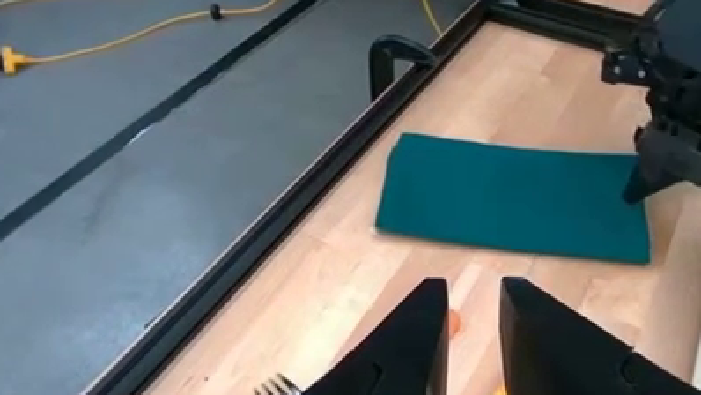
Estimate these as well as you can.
Q1. Could you figure out which of the spot at (x=115, y=247) and the spot at (x=582, y=164) is farther away?
A1. The spot at (x=115, y=247).

Q2. Let me know how far beyond the spot at (x=120, y=362) the spot at (x=427, y=20) sits along the viewing direction. Measure in m.
A2. About 2.095 metres.

Q3. Tell me how far into the scene the spot at (x=314, y=281) sits, measured from the camera. Measure in m.
A3. About 0.466 metres.

